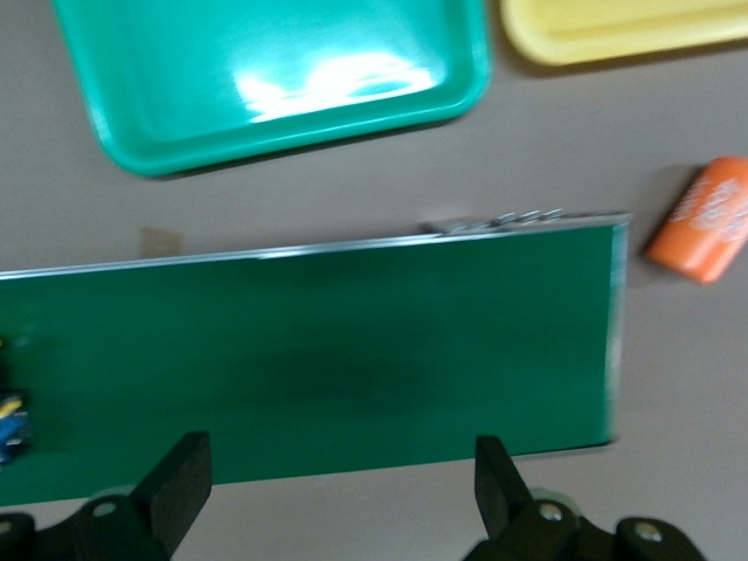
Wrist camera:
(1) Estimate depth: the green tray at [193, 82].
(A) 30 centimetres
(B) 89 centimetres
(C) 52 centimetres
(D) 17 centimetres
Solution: (A) 30 centimetres
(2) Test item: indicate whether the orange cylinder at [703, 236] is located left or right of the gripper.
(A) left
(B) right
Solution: (B) right
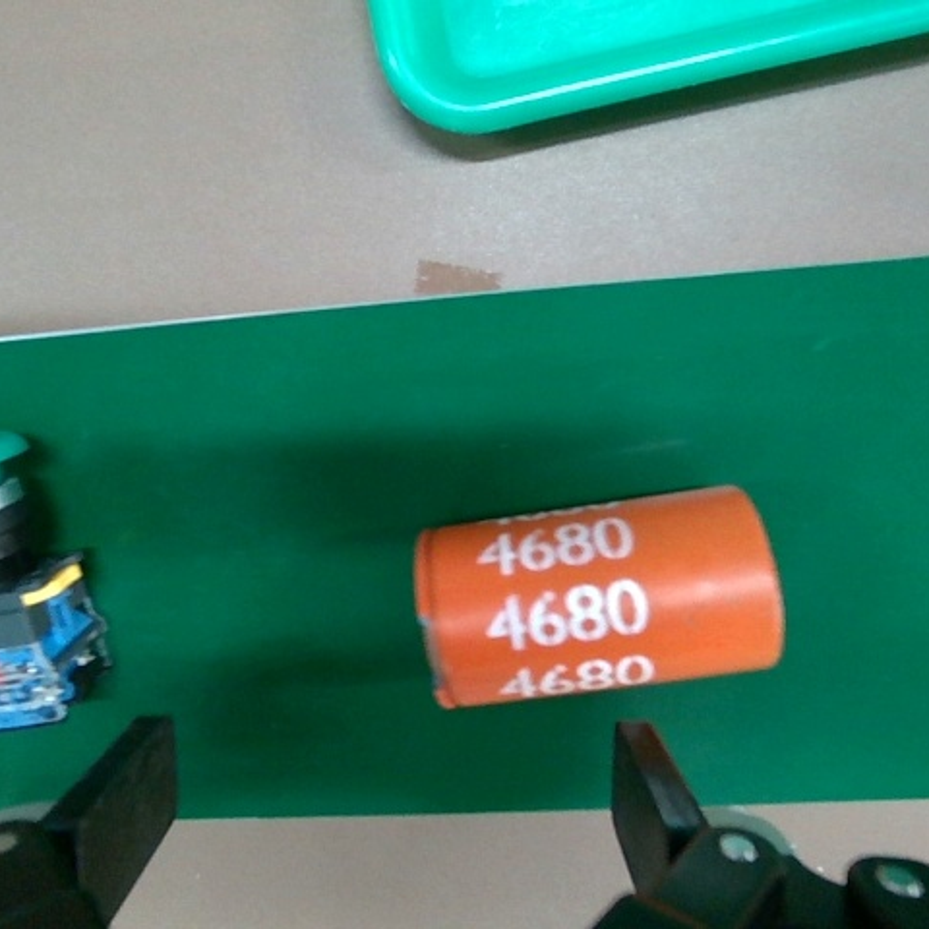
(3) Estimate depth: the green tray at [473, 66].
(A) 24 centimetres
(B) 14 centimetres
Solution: (A) 24 centimetres
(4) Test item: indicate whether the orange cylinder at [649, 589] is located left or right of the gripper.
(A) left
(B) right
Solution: (B) right
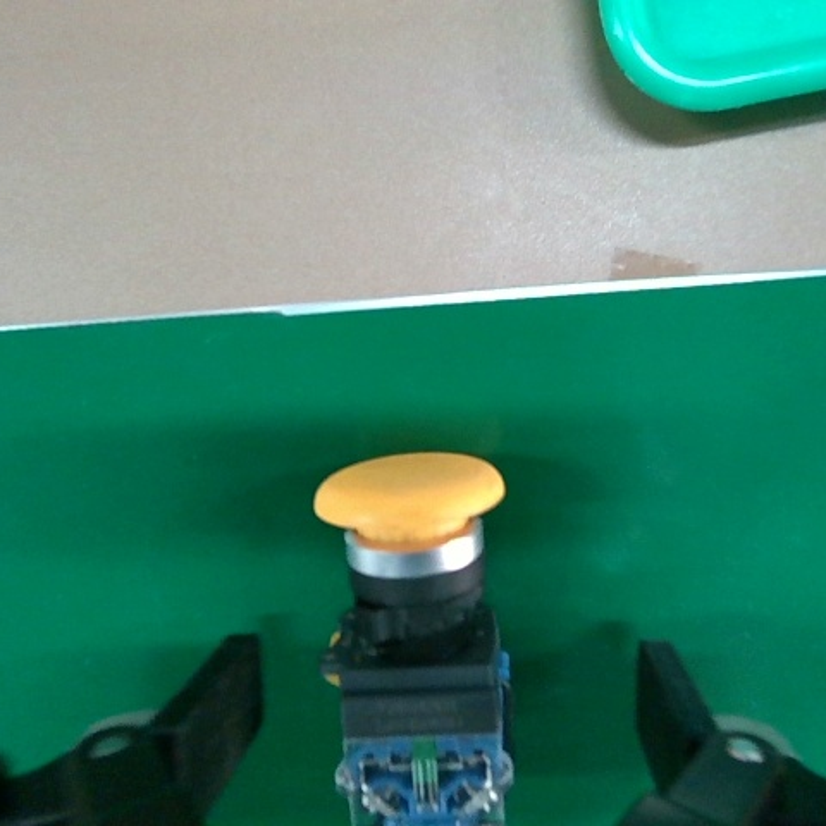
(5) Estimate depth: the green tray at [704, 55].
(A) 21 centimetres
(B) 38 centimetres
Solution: (A) 21 centimetres
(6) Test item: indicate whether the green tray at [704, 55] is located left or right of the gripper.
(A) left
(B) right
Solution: (B) right
